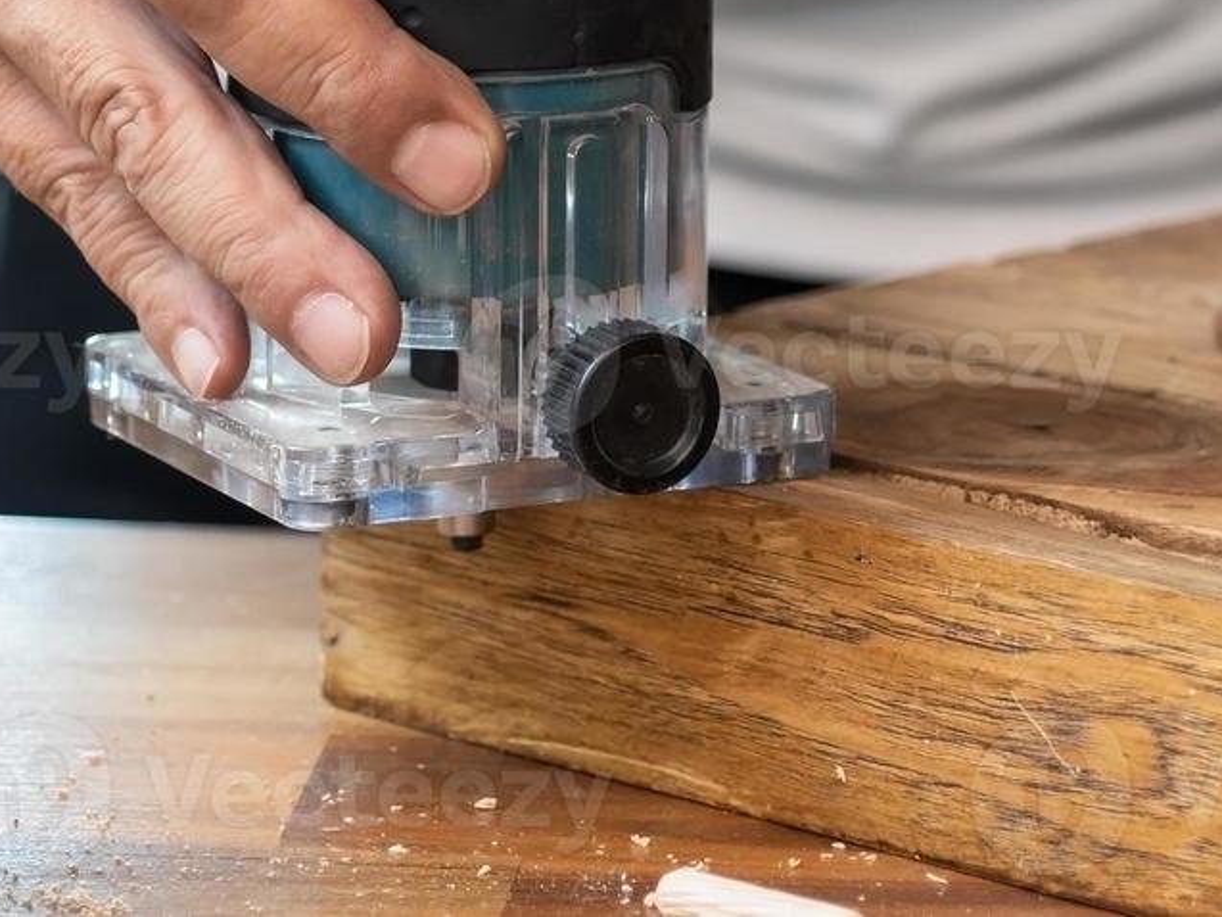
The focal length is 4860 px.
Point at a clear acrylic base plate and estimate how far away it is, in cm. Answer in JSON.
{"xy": [415, 444], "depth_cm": 77.6}
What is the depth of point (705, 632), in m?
0.81
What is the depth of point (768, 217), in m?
1.03
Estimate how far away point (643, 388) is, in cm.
77.2
